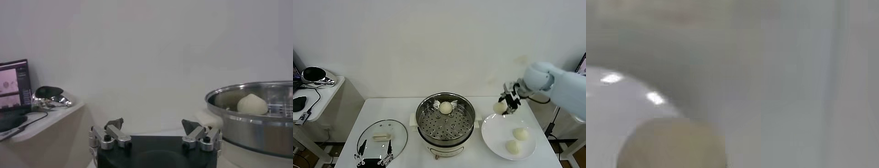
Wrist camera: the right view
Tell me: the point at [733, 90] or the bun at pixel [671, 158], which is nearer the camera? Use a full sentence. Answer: Looking at the point at [733, 90] and the bun at pixel [671, 158], the camera sits closer to the bun at pixel [671, 158].
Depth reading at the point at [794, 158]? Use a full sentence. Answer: The z-distance from the camera to the point at [794, 158] is 51.8 centimetres.
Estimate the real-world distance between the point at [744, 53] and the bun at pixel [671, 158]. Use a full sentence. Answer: A straight line from the point at [744, 53] to the bun at pixel [671, 158] would be 28.7 centimetres long.
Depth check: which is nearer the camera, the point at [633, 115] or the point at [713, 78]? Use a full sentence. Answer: Comparing how far the point at [633, 115] and the point at [713, 78] are from the camera, the nearer is the point at [633, 115].
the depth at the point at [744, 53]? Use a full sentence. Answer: From the viewpoint of this photo, the point at [744, 53] is 48.5 centimetres away.
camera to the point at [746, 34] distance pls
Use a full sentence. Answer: The depth at the point at [746, 34] is 48.7 centimetres.
